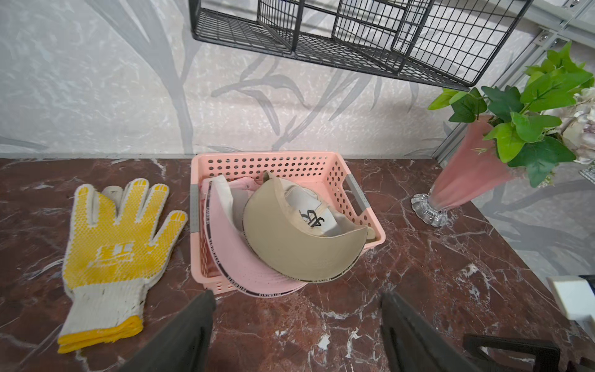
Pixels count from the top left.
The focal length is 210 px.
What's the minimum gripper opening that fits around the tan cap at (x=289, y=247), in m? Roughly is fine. 0.16 meters
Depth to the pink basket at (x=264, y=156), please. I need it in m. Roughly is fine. 0.41 meters
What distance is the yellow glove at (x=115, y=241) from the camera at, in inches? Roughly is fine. 12 inches
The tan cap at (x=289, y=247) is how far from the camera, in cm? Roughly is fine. 28 centimeters
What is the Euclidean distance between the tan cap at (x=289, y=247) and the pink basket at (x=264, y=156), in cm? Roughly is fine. 19 centimeters
